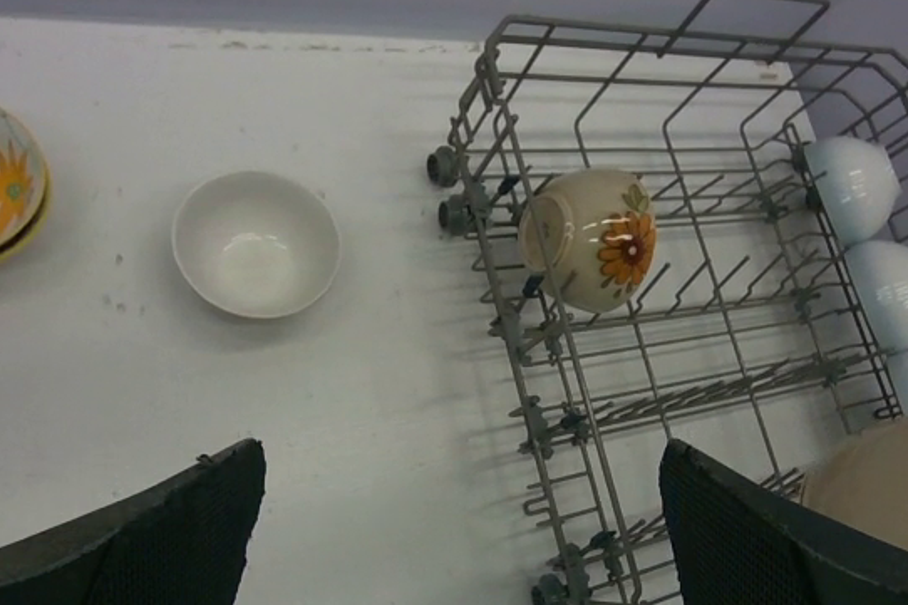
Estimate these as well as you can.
Question: Still short of the floral bowl seen at (588, 233) after the jaws advance 70 centimeters straight ahead? (yes/no)
Answer: no

Question: how far r the fingers from the white bowl seen at (257, 245)
Answer in centimetres. Round it.
Answer: approximately 43 centimeters

Question: Operator question: is the floral bowl seen at (588, 233) to the gripper's left in this view? (yes/no)
Answer: no

